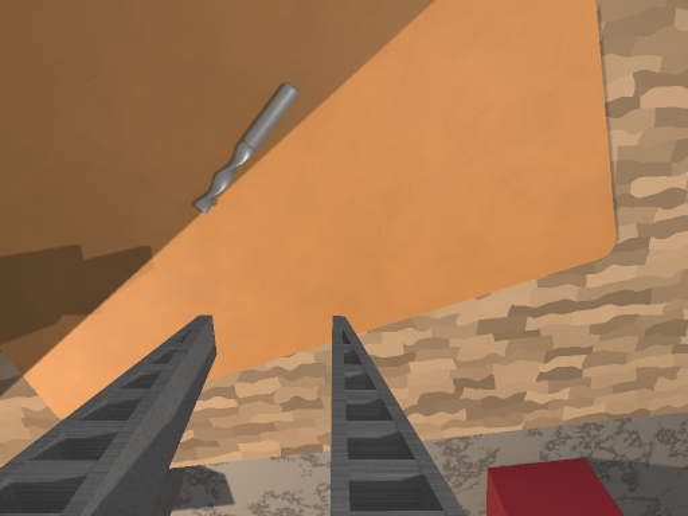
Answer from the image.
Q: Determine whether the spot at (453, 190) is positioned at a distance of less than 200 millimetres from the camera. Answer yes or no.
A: No
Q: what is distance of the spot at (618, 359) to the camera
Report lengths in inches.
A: 15.2 inches
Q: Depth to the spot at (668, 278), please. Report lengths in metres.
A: 0.352 metres
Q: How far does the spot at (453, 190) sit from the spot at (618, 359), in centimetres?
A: 25.4 centimetres
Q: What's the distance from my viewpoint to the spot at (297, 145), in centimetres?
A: 29.8 centimetres
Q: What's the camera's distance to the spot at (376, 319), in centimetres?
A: 35.9 centimetres
